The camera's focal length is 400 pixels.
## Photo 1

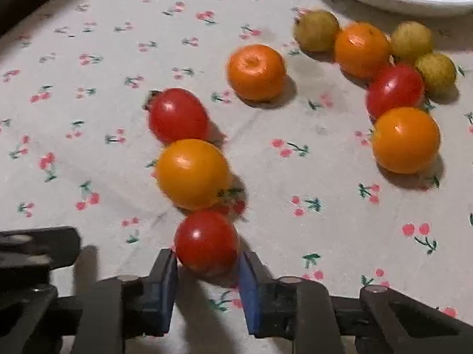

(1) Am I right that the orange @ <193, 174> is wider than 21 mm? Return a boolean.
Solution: True
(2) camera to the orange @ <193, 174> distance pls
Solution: 176 mm
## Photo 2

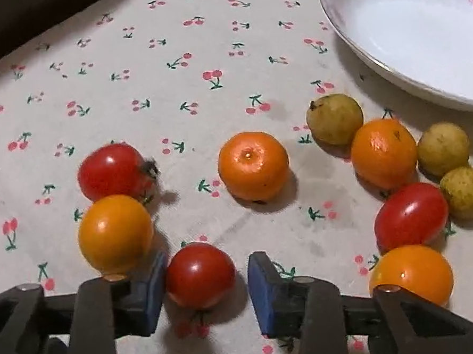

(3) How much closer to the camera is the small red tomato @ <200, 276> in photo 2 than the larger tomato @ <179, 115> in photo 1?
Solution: 65 mm
